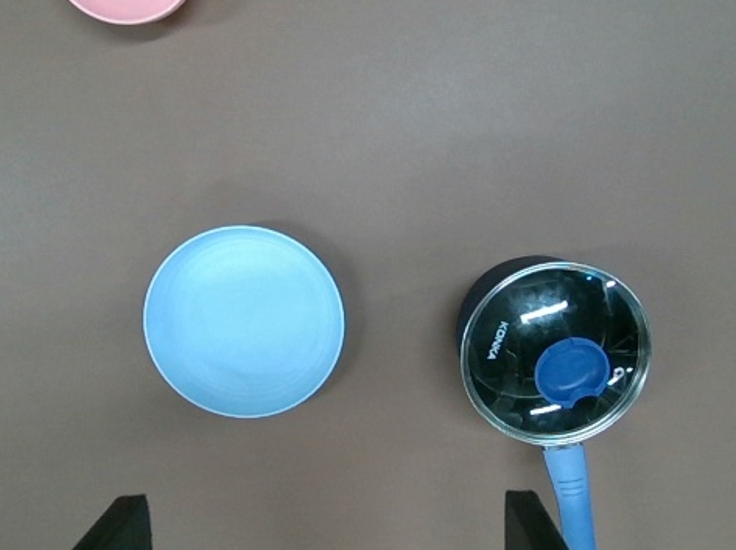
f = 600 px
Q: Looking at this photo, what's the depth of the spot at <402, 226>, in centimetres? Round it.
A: ~61 centimetres
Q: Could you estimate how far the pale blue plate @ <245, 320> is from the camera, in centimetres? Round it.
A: ~63 centimetres
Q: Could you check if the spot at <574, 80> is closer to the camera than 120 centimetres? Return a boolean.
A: true
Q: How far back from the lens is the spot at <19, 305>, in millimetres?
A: ~632 millimetres
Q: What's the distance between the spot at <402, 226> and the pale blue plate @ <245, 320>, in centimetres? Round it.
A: ~19 centimetres
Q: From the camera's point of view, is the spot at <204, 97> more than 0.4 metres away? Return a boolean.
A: true
